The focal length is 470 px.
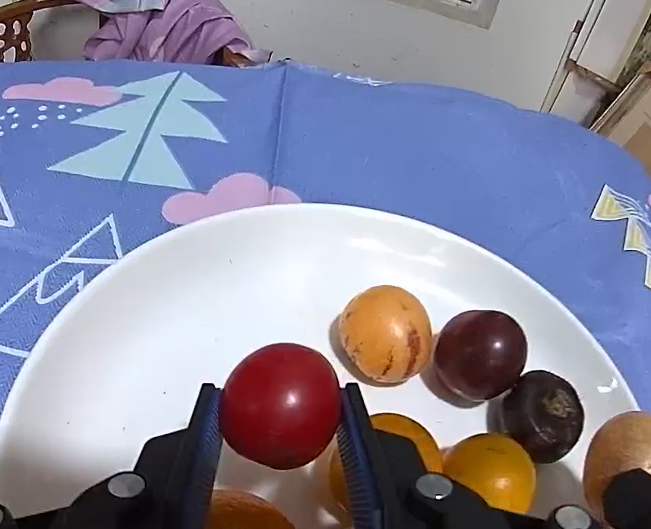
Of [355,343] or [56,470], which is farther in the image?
[355,343]

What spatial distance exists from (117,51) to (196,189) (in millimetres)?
701

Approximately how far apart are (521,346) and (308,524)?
10.7 centimetres

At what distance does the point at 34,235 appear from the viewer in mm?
203

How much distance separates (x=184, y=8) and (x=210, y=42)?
0.449 feet

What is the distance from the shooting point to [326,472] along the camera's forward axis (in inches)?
6.12

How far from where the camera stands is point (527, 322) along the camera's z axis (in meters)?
0.213

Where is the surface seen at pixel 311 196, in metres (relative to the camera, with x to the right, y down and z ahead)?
(-0.008, -0.039, 0.268)

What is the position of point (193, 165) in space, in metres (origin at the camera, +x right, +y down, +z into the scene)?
(-0.078, -0.060, 0.265)

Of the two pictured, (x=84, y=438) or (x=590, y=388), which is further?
(x=590, y=388)

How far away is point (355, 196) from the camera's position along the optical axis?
0.917 ft

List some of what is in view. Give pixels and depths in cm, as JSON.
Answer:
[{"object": "small red fruit", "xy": [279, 403], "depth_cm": 10.4}, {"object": "white plate", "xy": [170, 315], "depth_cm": 17.3}, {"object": "tan fruit", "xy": [630, 452], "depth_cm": 11.1}]

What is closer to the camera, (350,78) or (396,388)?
(396,388)

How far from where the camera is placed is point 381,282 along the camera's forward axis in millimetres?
218

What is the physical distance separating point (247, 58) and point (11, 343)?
1.849 ft

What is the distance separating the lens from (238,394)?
0.349 ft

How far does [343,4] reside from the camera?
1.057 meters

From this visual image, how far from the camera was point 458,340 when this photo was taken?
7.07 inches
